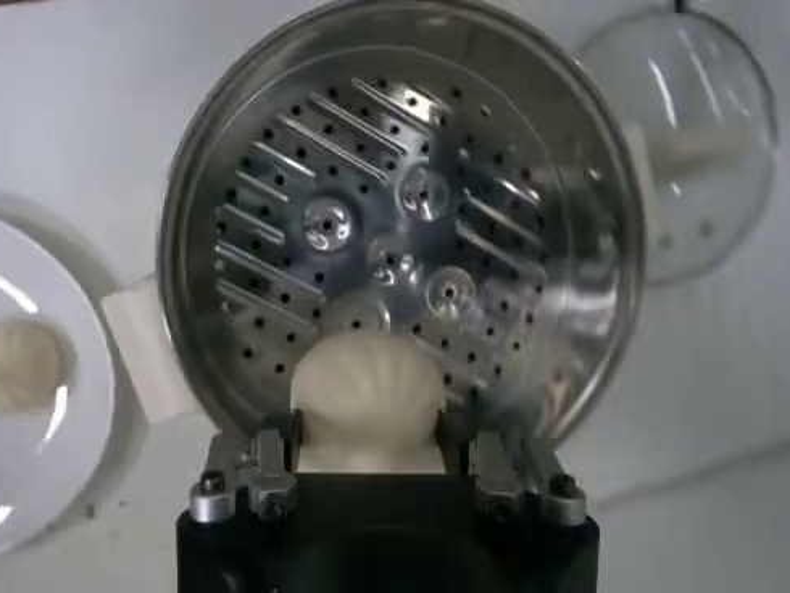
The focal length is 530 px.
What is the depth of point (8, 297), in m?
0.455
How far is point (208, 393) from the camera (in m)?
0.307
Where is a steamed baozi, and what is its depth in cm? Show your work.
Position in the image: (10, 361)
Edge pixels: (3, 322), (20, 409)
Apparent size = sqrt((20 - 3)^2 + (409 - 322)^2) = 89 px
Physical size ≈ 7.8 cm
Distance from the camera = focal length * physical size / apparent size = 530 * 7.8 / 89 = 46.4 cm
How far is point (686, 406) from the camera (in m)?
0.599
